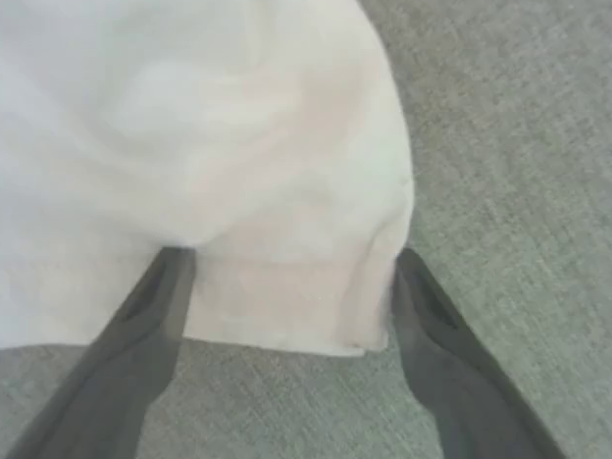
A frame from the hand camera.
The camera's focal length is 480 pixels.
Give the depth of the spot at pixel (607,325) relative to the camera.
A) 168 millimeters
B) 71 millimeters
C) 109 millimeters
C)
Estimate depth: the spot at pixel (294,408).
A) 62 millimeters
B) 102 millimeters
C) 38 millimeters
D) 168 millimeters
B)
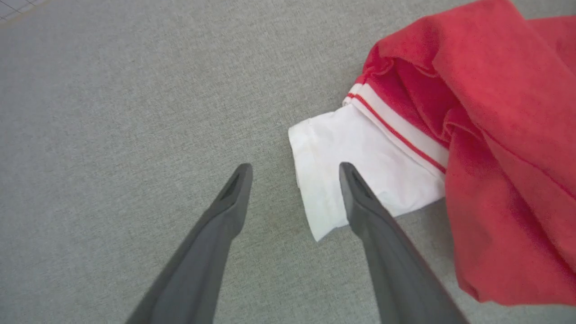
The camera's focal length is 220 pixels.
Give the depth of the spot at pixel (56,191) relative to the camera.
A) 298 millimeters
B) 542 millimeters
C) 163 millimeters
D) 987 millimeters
C)
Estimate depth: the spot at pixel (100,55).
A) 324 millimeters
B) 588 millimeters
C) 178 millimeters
C)
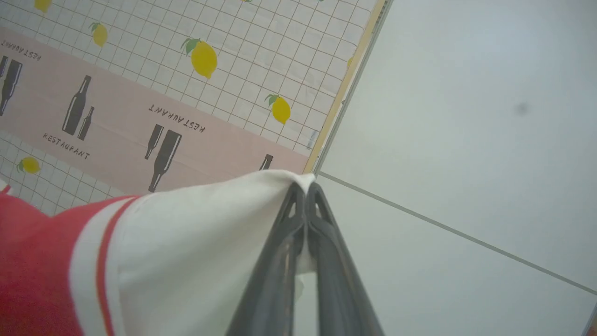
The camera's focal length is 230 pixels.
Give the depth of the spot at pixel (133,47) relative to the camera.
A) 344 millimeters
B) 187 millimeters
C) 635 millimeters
C)
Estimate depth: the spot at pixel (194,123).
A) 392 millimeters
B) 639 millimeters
B)
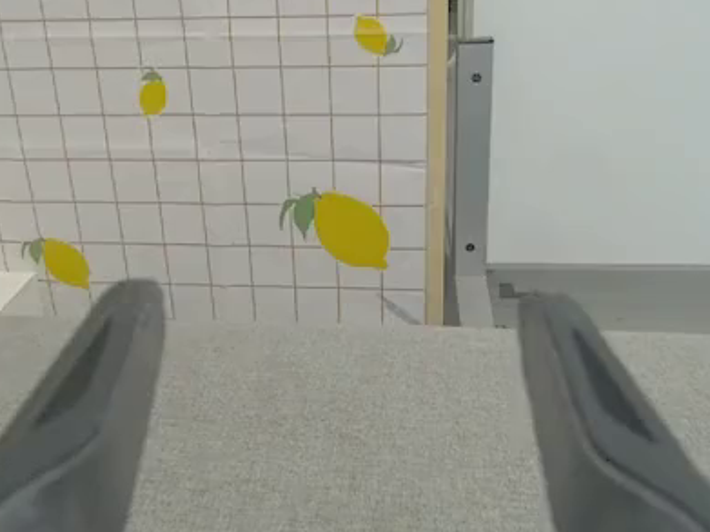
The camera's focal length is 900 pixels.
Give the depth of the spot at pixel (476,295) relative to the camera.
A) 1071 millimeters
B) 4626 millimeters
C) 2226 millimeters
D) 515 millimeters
A)
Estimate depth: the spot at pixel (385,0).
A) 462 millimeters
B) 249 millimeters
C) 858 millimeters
C)
